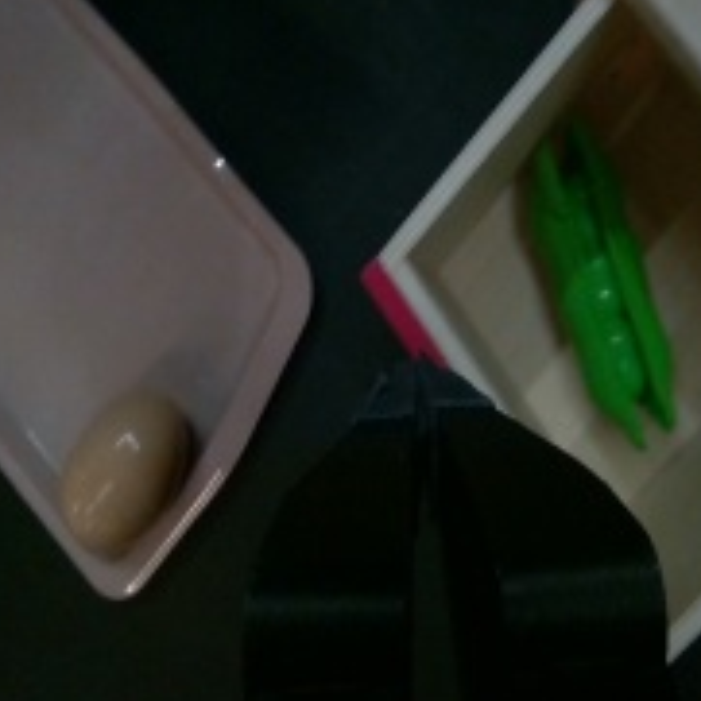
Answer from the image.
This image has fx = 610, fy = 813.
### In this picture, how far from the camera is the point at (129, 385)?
Its depth is about 305 mm.

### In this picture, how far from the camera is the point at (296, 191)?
Its depth is about 291 mm.

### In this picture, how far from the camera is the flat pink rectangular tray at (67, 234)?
Its depth is about 315 mm.

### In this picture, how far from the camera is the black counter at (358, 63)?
Its depth is about 285 mm.

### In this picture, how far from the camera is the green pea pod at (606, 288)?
Its depth is about 224 mm.

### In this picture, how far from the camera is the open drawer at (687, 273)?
Its depth is about 244 mm.

